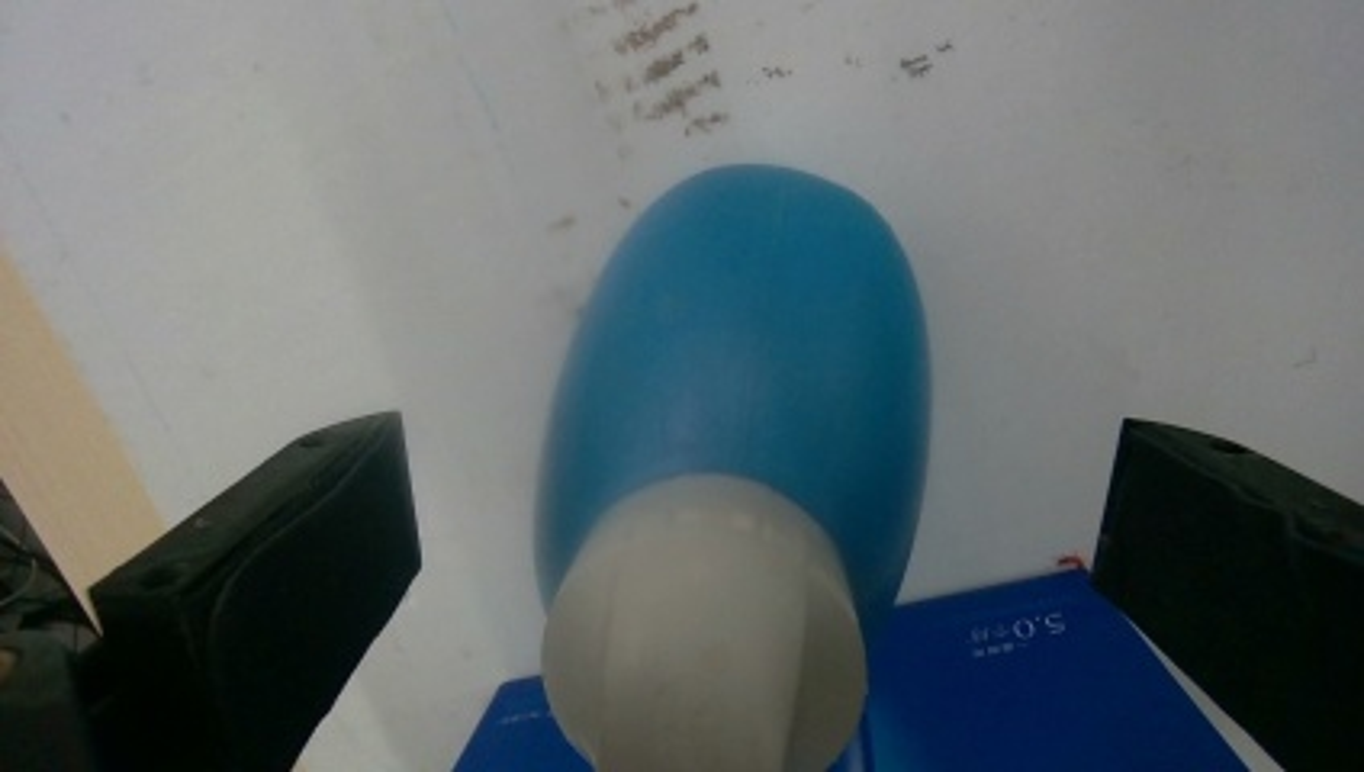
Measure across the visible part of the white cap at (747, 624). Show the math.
True size ≈ 3.1 cm
Opposite edges: (548, 624), (857, 624)
Apparent size = 857 - 548 = 309 px
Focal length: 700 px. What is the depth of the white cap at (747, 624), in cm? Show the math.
Distance = focal length × true size / apparent size = 700 × 3.1 / 309 = 7.0 cm
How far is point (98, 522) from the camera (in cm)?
30.8
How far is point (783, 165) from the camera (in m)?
0.231
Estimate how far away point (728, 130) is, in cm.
23.0
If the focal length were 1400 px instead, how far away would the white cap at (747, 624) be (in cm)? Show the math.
Distance = focal length × true size / apparent size = 1400 × 3.1 / 309 = 14.0 cm
